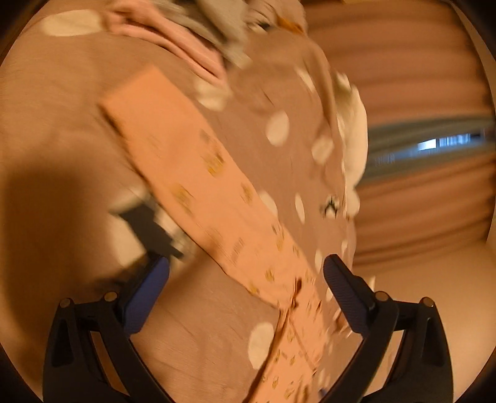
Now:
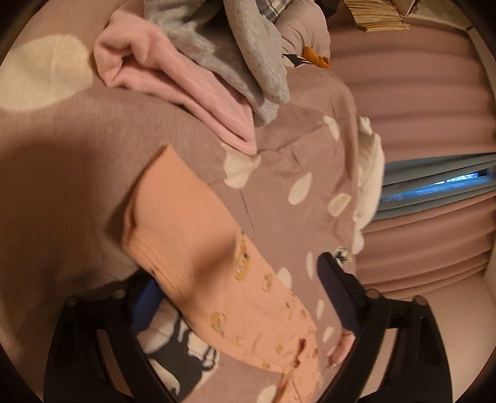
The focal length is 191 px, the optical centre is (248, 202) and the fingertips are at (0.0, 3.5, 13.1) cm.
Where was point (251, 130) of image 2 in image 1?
[219, 67]
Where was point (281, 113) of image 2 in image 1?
[254, 66]
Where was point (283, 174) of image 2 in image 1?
[257, 110]
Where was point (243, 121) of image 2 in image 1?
[211, 58]
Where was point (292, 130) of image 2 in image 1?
[264, 78]
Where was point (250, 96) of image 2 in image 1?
[216, 42]
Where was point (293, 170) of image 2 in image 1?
[267, 107]
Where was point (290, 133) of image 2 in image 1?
[262, 79]
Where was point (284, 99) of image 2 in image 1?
[243, 41]
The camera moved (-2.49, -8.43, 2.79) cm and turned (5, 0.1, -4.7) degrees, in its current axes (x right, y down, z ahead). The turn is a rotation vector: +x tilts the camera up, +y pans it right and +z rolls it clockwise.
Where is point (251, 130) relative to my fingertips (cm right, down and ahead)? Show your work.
Same point in image 1: (219, 67)
Lens distortion: too large to triangulate
Depth ≈ 18.4 cm
Right of the camera ≈ 0.3 cm
Down from the camera ≈ -7.3 cm
Offset = (right, down, depth) − fingertips = (0.3, -7.3, 18.4) − (0.0, 3.5, 13.1) = (0.3, -10.8, 5.3) cm
If I closed now, would that point be between the fingertips? no
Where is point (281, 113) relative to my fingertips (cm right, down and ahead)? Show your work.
Same point in image 1: (254, 66)
Lens distortion: too large to triangulate
Depth ≈ 29.8 cm
Right of the camera ≈ 5.7 cm
Down from the camera ≈ -15.3 cm
Offset = (right, down, depth) − fingertips = (5.7, -15.3, 29.8) − (0.0, 3.5, 13.1) = (5.7, -18.8, 16.7) cm
If I closed now, would that point be between the fingertips? no
